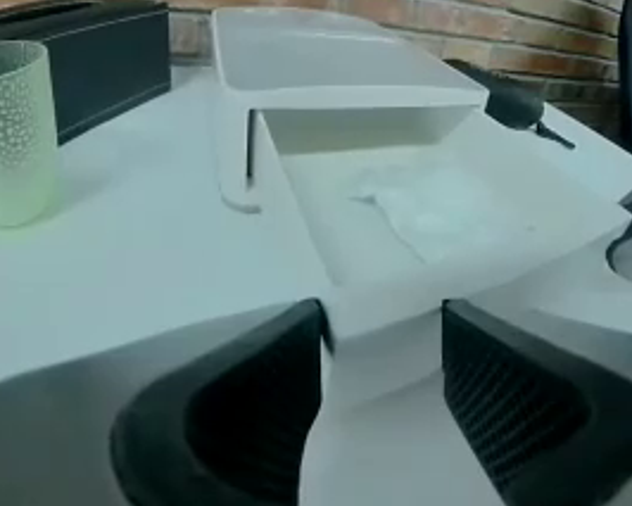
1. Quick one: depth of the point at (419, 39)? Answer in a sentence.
The z-distance from the camera to the point at (419, 39) is 45.7 centimeters.
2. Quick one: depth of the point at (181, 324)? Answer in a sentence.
The z-distance from the camera to the point at (181, 324) is 17.8 centimeters.
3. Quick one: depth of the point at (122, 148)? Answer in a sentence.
The z-distance from the camera to the point at (122, 148) is 27.0 centimeters.
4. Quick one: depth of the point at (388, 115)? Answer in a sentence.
The z-distance from the camera to the point at (388, 115) is 24.8 centimeters.
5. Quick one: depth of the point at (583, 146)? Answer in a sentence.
The z-distance from the camera to the point at (583, 146) is 35.9 centimeters.
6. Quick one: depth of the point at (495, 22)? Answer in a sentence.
The z-distance from the camera to the point at (495, 22) is 46.0 centimeters.
